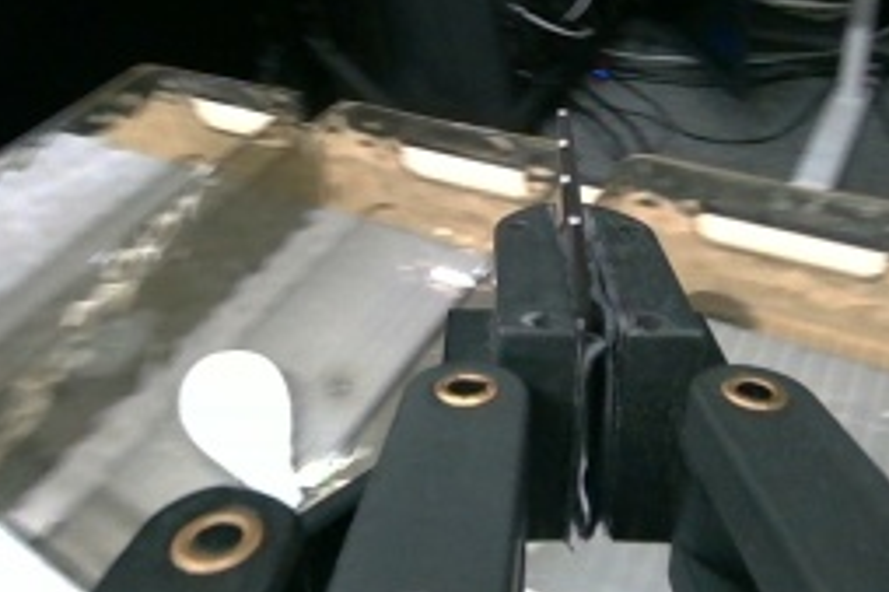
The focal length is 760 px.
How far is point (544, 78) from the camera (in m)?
1.659
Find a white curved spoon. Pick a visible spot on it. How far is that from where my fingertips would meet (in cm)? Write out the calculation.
Where the fingertips would meet: at (549, 254), depth ~ 11.2 cm
White curved spoon: at (236, 408), depth ~ 35.3 cm
Forward = object depth - fingertip depth = 35.3 - 11.2 = 24.1 cm
Right of the fingertips ~ -12.6 cm
Down from the fingertips ~ 8.5 cm
Distance = sqrt(forward**2 + right**2 + down**2) = sqrt(24.1**2 + (-12.6)**2 + 8.5**2) = 28.5 cm
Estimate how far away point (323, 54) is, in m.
1.584
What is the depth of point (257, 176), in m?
0.436
